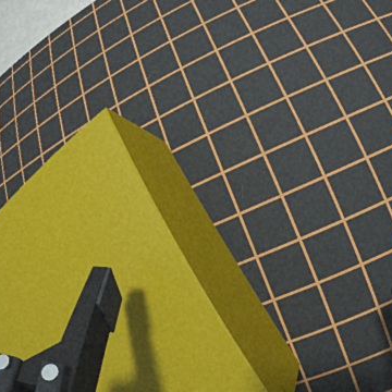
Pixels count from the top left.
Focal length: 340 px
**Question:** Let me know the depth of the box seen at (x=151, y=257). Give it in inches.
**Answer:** 4.7 inches

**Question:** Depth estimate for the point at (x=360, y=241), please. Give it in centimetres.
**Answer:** 14.7 centimetres

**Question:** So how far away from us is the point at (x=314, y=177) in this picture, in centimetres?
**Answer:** 15.9 centimetres

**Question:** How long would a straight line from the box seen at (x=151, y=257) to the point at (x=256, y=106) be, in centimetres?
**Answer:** 10.1 centimetres

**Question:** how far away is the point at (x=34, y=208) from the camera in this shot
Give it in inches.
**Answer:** 5.7 inches

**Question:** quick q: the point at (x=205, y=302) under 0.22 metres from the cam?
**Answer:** yes

